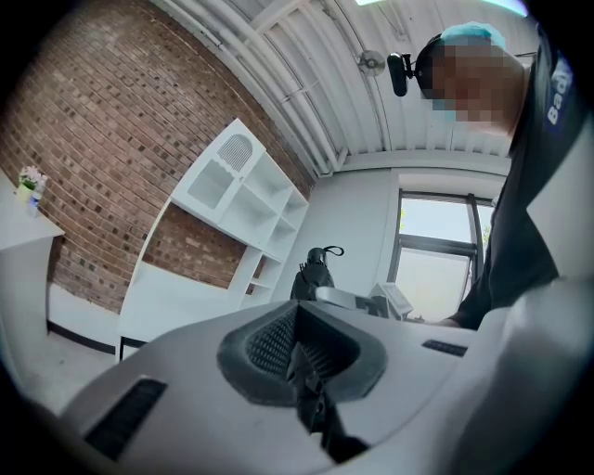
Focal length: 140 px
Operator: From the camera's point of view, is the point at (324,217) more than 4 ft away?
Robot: Yes.
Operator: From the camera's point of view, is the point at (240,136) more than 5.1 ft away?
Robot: No.
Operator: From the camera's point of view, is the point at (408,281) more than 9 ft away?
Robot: No.
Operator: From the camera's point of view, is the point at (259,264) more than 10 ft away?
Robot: No.
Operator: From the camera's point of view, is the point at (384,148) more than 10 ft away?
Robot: No.
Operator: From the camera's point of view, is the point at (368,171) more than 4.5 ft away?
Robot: Yes.
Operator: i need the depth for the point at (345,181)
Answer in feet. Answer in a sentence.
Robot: Seen from the camera, the point at (345,181) lies at a depth of 6.2 ft.
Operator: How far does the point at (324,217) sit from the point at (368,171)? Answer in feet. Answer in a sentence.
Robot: Measured in 3D, the distance from the point at (368,171) to the point at (324,217) is 3.2 ft.
